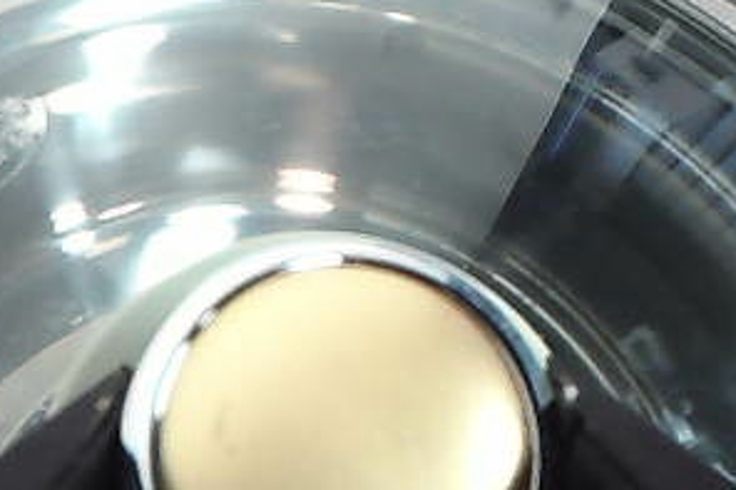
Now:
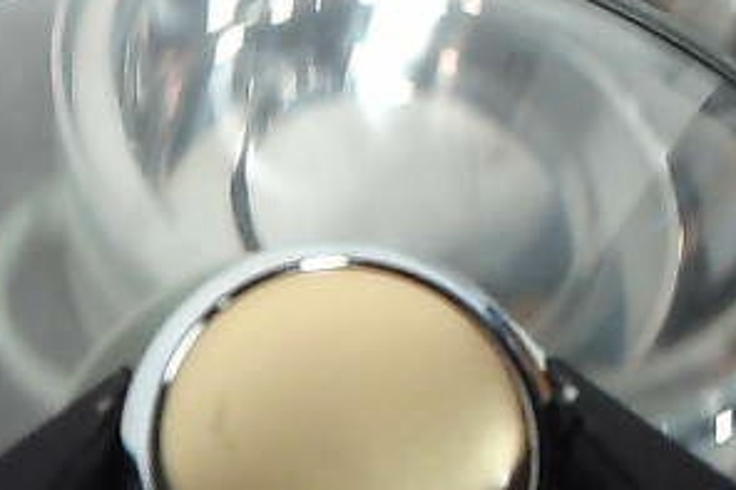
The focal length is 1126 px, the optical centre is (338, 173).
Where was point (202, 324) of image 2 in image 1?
moved
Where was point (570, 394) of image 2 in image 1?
on the gripper
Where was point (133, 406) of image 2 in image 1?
moved
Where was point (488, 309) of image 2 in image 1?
moved
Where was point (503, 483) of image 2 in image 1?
moved
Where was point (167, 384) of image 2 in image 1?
moved
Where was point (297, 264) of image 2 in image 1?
moved
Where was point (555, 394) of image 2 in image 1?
on the gripper
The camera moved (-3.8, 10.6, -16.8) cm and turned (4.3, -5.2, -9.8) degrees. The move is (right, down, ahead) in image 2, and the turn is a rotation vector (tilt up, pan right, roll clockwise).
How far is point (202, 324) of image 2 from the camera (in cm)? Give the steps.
Match in image 1: it moved, so can't triangulate
Depth by eye: about 11.4 cm
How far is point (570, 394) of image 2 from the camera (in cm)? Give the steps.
Match in image 1: it moves with the camera, so can't triangulate
Depth by eye: about 11.8 cm
